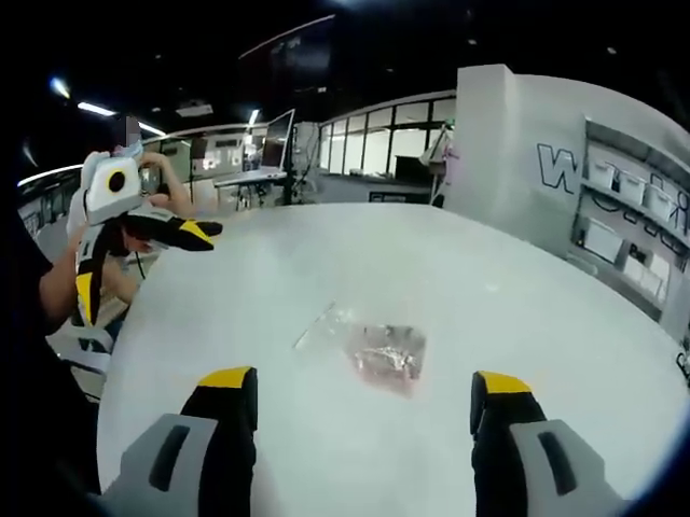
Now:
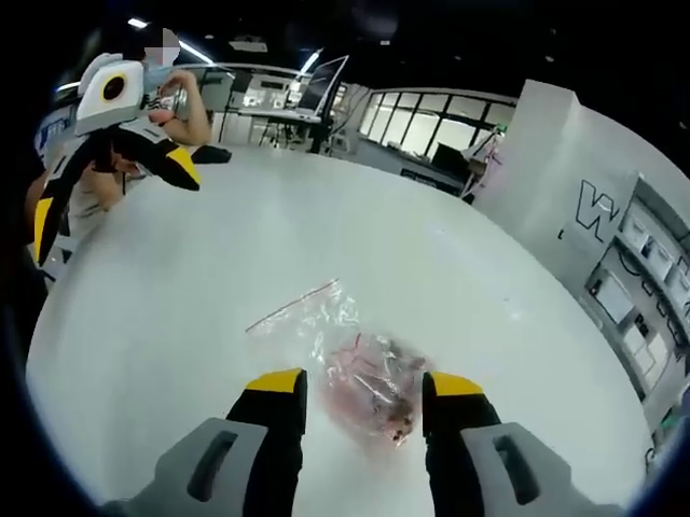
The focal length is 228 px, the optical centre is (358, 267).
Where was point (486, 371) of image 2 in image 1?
[475, 332]
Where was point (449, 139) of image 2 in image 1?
[404, 149]
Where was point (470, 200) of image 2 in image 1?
[440, 202]
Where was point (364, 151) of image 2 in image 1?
[330, 186]
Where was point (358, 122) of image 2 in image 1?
[316, 159]
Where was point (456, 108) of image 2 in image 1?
[403, 116]
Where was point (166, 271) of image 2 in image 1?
[213, 325]
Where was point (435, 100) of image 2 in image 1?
[381, 116]
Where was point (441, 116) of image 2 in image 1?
[391, 129]
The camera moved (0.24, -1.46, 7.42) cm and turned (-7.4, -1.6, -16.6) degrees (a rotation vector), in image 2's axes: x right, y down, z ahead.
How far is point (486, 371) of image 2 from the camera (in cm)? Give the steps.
Same point in image 1: (475, 332)
Lens distortion: too large to triangulate
Depth by eye ≈ 18.0 cm
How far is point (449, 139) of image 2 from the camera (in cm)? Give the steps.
Same point in image 1: (404, 149)
Lens distortion: too large to triangulate
Depth by eye ≈ 333.2 cm
